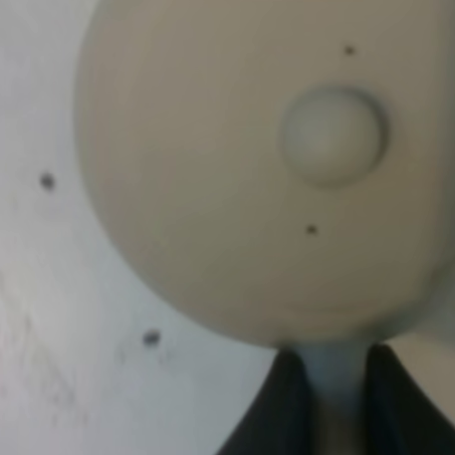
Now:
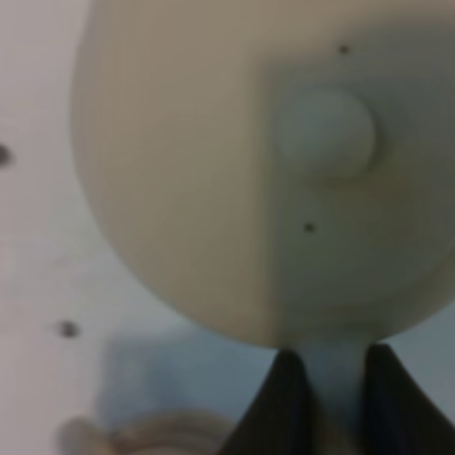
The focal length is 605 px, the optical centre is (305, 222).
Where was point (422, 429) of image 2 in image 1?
on the gripper
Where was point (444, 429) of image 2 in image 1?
on the gripper
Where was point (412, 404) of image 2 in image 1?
on the gripper
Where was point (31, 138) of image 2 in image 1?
out of view
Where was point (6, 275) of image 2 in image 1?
[68, 19]
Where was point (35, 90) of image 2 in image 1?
out of view
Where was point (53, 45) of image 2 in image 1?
out of view
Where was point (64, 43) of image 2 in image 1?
out of view
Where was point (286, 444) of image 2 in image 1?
on the gripper
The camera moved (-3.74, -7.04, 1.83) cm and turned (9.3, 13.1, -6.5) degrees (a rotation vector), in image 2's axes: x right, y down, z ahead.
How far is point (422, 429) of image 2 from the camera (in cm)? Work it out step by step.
Same point in image 1: it moves with the camera, so can't triangulate
Depth by eye ≈ 8.5 cm
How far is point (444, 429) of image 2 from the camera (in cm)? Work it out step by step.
Same point in image 1: it moves with the camera, so can't triangulate
Depth by eye ≈ 8.5 cm
